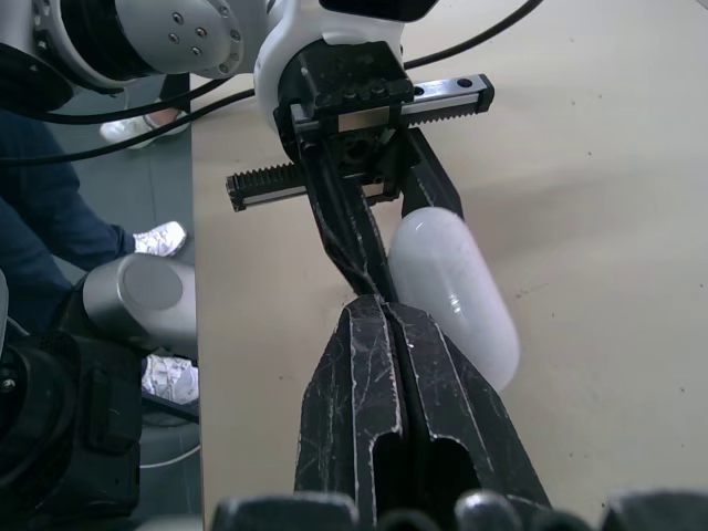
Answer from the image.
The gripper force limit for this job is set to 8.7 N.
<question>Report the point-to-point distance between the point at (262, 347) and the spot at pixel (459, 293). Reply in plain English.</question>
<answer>139 mm</answer>
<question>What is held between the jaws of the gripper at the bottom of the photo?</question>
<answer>Nothing can be seen held between its jaws, which look closed together.</answer>
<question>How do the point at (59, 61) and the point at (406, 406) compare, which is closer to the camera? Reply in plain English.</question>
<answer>Should be the point at (406, 406).</answer>
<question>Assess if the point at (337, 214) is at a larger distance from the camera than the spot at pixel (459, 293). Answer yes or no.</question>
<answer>yes</answer>
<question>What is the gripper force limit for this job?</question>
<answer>The gripper force limit is 8.7 N.</answer>
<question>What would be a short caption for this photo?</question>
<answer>Two robot grippers meeting beside a smooth white object</answer>
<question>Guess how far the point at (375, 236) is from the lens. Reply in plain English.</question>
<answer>Maybe 126 mm.</answer>
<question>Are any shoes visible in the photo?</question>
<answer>Yes, shoes can be seen on the floor at the left.</answer>
